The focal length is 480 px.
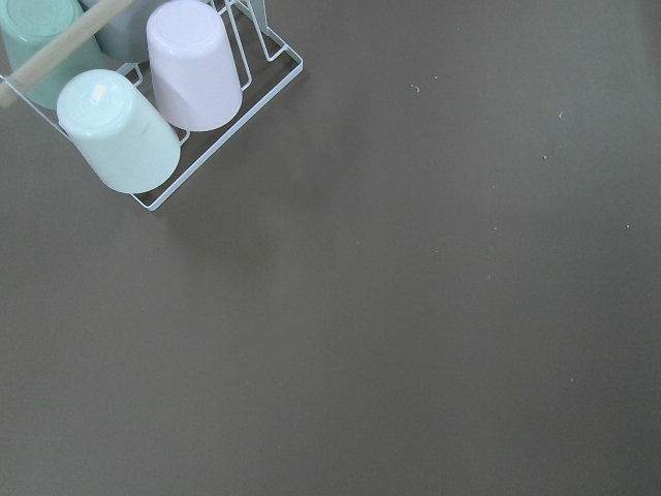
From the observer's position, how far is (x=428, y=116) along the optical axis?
531mm

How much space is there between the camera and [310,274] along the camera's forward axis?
0.49 meters

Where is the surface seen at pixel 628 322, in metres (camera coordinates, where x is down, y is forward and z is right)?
(0.076, 0.507, 0.315)

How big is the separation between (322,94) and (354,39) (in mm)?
76

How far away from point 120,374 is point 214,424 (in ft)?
0.34

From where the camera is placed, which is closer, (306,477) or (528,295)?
(306,477)

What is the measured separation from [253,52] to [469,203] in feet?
0.94

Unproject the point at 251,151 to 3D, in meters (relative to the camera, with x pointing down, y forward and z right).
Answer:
(-0.106, 0.512, -0.085)

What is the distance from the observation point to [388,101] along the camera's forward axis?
1.742 feet

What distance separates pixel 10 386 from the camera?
0.46 meters

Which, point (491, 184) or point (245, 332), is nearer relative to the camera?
point (245, 332)

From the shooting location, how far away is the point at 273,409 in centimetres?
47.2

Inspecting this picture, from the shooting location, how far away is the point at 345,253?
501 millimetres

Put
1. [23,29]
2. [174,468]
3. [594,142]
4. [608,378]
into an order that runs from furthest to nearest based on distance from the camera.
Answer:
1. [594,142]
2. [608,378]
3. [174,468]
4. [23,29]

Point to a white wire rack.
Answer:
[226,134]

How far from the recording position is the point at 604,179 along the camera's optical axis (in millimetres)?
531

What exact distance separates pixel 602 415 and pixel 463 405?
146 millimetres

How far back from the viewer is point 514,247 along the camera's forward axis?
513mm
